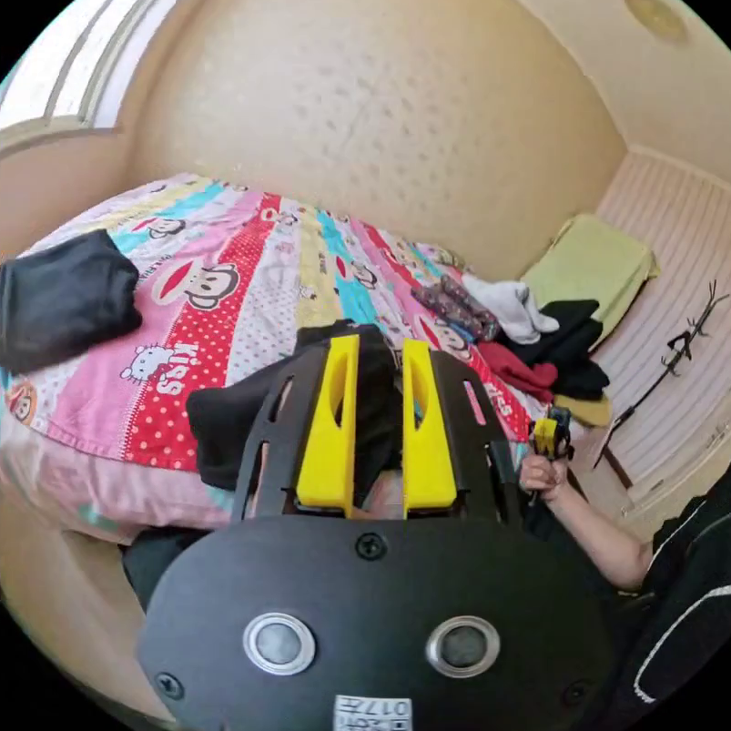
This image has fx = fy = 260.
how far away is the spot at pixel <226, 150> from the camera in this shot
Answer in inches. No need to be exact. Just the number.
41
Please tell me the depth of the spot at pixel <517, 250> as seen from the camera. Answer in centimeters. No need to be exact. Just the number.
176
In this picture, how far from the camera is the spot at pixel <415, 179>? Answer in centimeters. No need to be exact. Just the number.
134
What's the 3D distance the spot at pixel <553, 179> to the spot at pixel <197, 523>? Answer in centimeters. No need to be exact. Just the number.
256
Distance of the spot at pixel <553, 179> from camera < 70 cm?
No
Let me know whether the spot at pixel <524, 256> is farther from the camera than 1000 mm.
Yes
